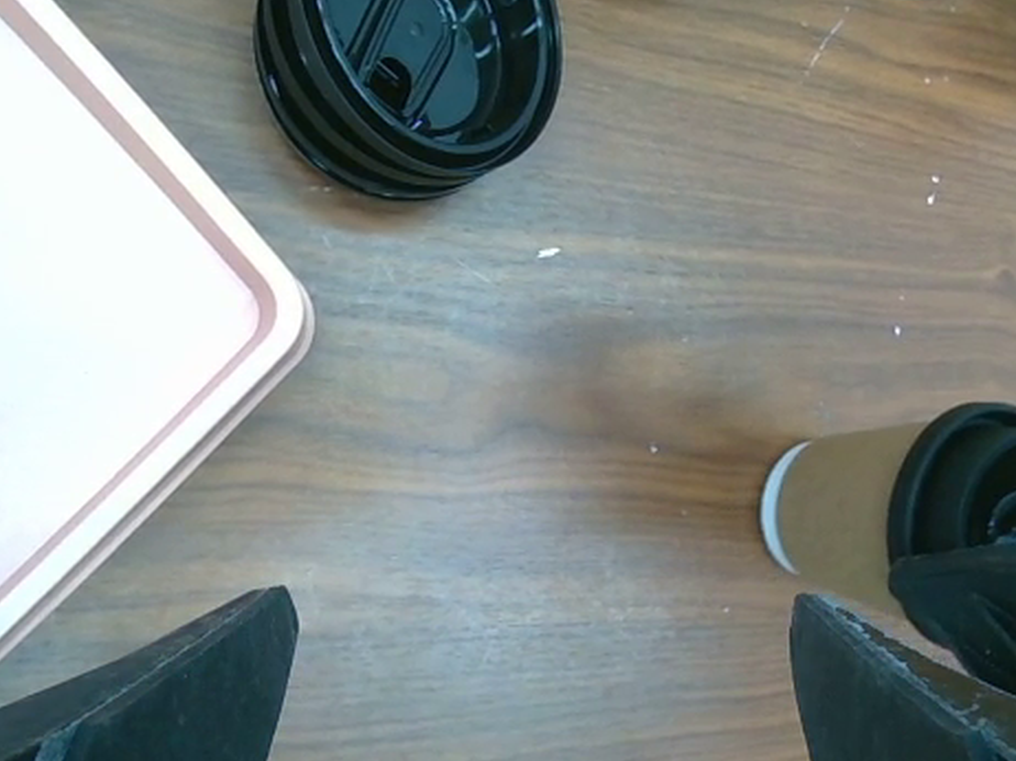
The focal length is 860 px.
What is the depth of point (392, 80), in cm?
25.4
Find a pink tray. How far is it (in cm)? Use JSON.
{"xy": [80, 313], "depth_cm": 25.6}
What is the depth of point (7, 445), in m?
0.252
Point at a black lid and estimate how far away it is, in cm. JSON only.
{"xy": [407, 53], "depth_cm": 25.6}
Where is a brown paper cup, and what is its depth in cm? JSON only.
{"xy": [827, 489], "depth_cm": 32.9}
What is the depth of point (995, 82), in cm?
41.0
